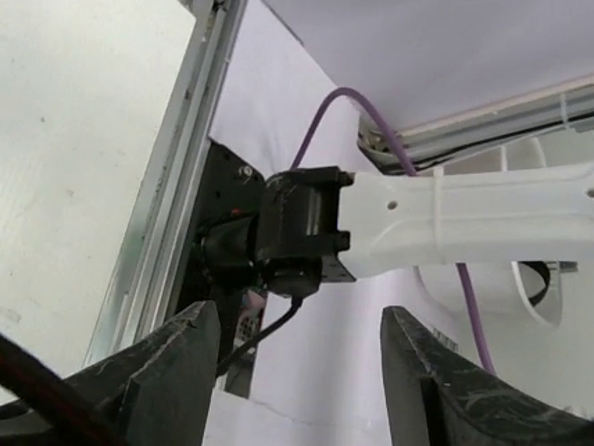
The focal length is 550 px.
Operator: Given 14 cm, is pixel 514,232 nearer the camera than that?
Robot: No
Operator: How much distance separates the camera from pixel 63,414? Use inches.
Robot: Approx. 2.6 in
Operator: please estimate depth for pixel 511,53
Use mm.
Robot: Approx. 614 mm
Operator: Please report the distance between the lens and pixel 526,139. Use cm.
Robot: Approx. 72.7 cm
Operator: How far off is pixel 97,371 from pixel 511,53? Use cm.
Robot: Approx. 62.7 cm
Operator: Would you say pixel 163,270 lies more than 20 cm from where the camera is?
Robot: Yes
